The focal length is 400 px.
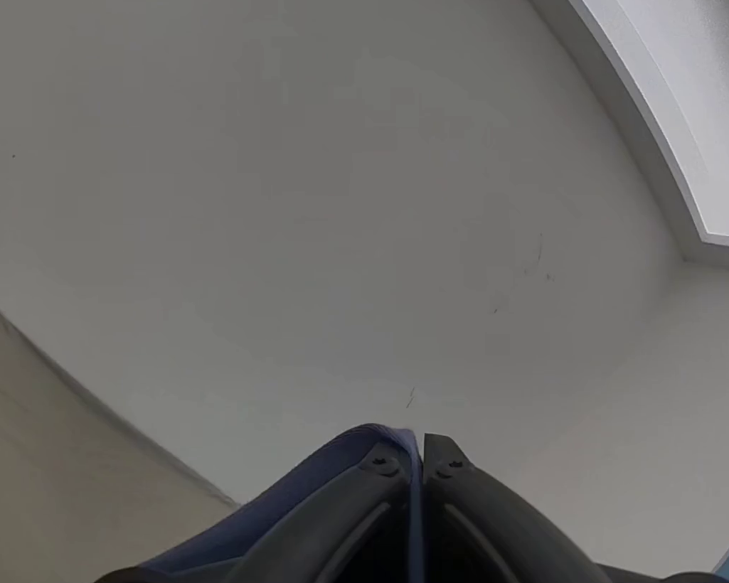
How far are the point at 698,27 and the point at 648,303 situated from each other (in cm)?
112.5

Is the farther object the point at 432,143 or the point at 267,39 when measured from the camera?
the point at 432,143

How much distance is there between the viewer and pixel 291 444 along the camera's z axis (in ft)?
3.873

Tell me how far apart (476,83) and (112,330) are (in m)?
1.264

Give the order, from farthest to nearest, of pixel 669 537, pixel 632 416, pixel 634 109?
1. pixel 632 416
2. pixel 634 109
3. pixel 669 537

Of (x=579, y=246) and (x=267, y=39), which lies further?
(x=579, y=246)

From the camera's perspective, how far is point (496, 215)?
46.22 inches

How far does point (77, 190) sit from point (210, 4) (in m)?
0.604

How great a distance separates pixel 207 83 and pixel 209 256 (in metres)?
0.451

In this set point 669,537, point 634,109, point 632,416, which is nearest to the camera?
point 669,537

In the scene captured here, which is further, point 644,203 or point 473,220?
point 644,203

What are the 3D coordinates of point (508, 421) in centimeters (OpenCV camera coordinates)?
(51.0, 48.1, 135.6)

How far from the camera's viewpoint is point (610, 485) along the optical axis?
114.4 cm

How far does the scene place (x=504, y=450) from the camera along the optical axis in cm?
138.4

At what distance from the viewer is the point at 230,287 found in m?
1.047

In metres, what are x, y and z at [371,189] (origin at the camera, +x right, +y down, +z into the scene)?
(0.016, -0.276, 1.074)

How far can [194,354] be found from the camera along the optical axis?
106.1cm

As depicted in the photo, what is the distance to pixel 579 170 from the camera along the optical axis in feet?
3.972

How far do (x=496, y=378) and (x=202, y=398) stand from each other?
0.931 meters

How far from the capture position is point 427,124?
1066 mm

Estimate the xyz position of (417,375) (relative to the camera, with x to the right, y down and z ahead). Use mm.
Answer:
(159, 262, 1228)

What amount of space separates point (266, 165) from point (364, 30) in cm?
46.3

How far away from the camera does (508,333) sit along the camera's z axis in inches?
50.14
